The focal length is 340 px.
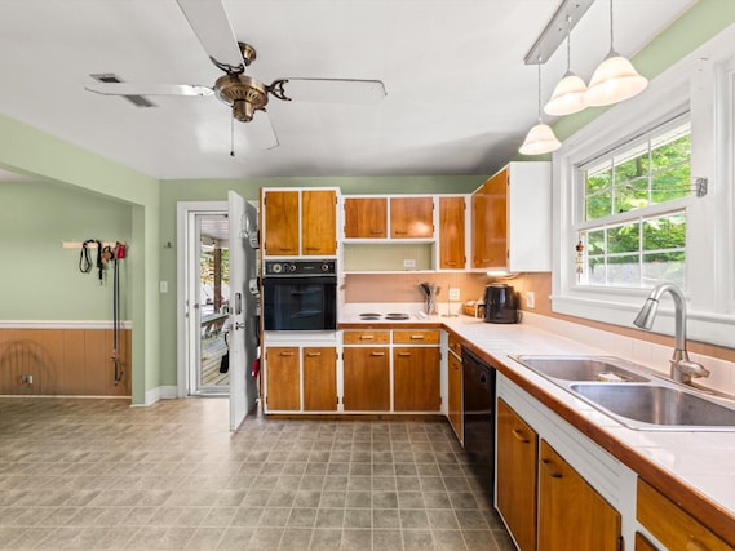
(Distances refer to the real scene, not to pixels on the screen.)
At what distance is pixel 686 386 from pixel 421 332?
192cm

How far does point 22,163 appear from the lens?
7.60 feet

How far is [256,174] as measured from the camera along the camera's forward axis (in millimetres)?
3610

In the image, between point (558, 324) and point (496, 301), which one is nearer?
point (558, 324)

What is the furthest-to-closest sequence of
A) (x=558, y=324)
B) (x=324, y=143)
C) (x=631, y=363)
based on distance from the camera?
(x=324, y=143), (x=558, y=324), (x=631, y=363)

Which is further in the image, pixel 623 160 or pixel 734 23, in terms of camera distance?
pixel 623 160

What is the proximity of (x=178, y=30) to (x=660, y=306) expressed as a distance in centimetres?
247

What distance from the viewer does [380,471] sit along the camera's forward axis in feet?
7.46

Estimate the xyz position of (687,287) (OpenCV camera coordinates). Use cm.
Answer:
(136, 5, 146)

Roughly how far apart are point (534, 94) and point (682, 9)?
0.71 meters

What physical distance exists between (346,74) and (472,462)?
2.48 meters

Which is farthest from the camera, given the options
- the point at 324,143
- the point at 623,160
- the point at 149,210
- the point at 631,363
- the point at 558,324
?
the point at 149,210

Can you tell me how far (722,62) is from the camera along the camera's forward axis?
128 cm

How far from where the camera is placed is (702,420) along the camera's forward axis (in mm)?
1153

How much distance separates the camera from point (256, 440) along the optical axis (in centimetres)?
270

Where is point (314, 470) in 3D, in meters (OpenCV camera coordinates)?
(-0.36, 1.32, 2.29)

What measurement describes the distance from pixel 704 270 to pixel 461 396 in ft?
5.05

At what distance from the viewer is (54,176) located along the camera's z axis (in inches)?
101

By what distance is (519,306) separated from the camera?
9.71ft

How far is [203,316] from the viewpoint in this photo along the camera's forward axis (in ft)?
13.6

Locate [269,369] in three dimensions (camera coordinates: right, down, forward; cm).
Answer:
(-90, 86, 309)

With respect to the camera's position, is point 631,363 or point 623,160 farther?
point 623,160

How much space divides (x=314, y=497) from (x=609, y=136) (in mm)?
2679
